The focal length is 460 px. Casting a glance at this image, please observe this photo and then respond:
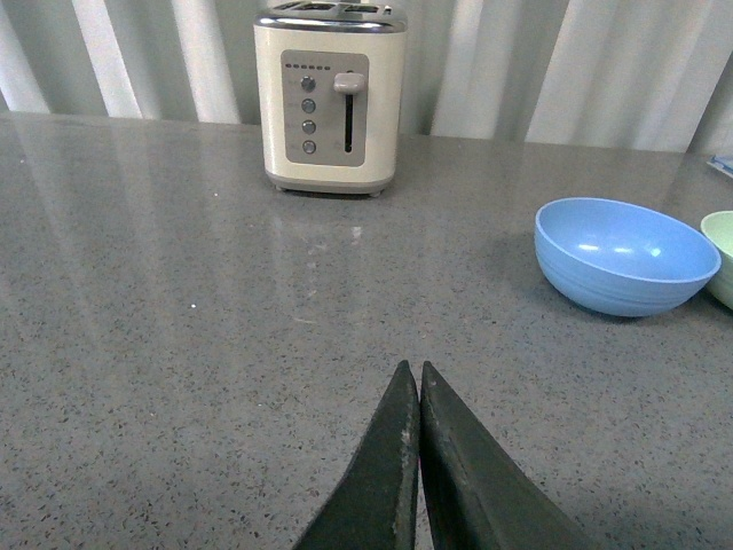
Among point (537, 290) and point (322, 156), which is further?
point (322, 156)

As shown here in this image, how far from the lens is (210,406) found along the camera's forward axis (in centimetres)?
27.0

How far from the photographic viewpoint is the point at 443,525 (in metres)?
0.077

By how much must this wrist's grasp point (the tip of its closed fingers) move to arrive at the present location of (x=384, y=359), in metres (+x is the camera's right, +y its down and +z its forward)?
(0.003, 0.031, 0.208)

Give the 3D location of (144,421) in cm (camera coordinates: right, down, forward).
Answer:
(-12.6, 7.9, 25.9)

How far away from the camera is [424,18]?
680 mm

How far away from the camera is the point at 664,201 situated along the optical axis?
57.1 centimetres

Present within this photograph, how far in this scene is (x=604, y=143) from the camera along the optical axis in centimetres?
75.6

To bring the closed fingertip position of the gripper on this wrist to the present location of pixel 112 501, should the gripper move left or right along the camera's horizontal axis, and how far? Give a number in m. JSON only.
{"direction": "left", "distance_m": 0.132}

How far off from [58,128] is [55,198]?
28.8 cm

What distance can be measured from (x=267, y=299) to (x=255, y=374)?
0.264 ft

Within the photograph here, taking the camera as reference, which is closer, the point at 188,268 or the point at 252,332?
the point at 252,332

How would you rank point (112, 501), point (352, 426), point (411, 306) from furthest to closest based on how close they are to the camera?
point (411, 306), point (352, 426), point (112, 501)

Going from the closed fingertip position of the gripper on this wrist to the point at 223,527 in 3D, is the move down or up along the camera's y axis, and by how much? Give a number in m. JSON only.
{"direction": "down", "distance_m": 0.094}

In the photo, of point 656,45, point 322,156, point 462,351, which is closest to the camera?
point 462,351

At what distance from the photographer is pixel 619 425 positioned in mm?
272

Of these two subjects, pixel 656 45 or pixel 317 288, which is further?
pixel 656 45

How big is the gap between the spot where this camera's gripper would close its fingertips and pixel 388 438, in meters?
0.028

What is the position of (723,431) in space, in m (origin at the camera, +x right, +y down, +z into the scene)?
(0.214, 0.089, 0.271)

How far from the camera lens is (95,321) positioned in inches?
12.95

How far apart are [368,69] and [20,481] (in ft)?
1.334

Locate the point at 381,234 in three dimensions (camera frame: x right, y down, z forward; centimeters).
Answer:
(1.6, -4.7, 45.7)

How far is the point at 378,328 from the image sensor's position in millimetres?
336

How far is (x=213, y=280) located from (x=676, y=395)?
1.138 feet

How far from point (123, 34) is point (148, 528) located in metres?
0.732

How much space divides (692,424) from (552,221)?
0.190 meters

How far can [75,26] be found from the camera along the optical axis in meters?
0.698
